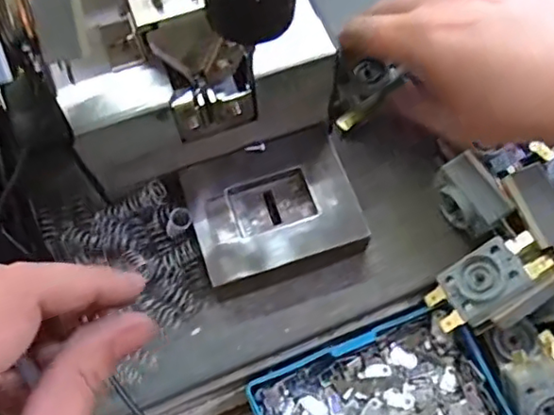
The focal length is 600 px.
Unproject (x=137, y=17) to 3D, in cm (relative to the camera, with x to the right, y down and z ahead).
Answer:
(-5.7, -7.8, 24.7)

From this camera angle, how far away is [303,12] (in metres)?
0.275

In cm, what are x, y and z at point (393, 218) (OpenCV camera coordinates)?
(6.3, 0.6, 32.6)

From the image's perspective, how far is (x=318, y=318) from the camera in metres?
0.304

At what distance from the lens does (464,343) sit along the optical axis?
0.308m

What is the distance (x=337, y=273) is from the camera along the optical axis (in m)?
0.313

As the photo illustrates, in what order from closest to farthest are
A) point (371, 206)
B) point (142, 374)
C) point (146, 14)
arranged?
1. point (146, 14)
2. point (142, 374)
3. point (371, 206)

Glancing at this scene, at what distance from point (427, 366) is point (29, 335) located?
20.8cm

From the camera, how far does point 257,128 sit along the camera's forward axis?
29.9 cm

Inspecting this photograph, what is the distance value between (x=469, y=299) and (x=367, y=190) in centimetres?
8.2

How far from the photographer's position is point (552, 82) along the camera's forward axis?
237 millimetres

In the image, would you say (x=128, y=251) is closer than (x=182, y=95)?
No

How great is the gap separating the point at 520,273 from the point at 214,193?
5.96 inches

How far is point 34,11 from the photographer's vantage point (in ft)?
0.683

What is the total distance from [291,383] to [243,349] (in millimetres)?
32

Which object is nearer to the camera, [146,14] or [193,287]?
[146,14]

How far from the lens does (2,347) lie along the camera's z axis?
6.44 inches

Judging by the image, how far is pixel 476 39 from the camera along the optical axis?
24.9 cm

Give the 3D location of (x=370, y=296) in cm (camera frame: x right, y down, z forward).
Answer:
(4.8, 4.5, 30.8)

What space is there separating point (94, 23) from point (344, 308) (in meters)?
0.182

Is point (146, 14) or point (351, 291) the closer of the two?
point (146, 14)

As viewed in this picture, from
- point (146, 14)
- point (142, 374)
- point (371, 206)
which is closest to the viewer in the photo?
point (146, 14)

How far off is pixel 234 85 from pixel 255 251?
80 millimetres
